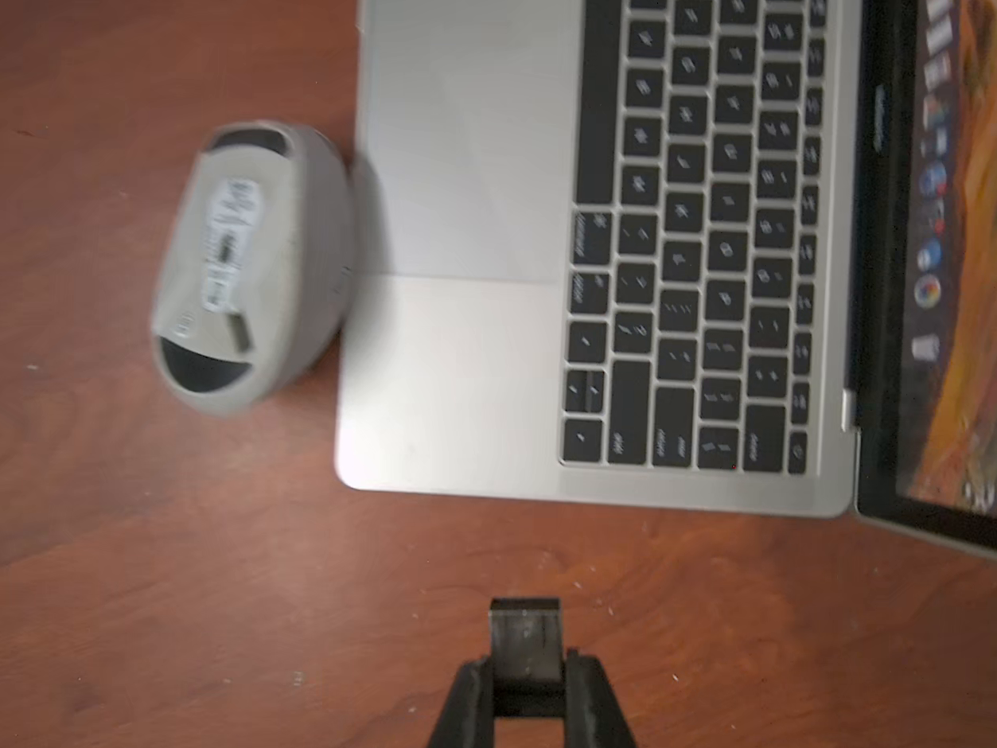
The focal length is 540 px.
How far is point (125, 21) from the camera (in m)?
0.231
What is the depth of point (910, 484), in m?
0.193
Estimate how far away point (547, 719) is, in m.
0.080
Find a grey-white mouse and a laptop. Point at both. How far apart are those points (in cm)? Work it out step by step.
Grey-white mouse: pixel (253, 267), depth ≈ 18.8 cm
Laptop: pixel (456, 383), depth ≈ 22.5 cm
Offset in the image plane ≈ 7.6 cm
Depth offset = 22.5 - 18.8 = 3.7 cm
Straight-line distance = √(offset in the image plane² + depth offset²) = √(7.6² + 3.7²) = 8.5 cm
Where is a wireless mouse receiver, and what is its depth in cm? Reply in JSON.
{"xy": [523, 633], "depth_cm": 8.6}
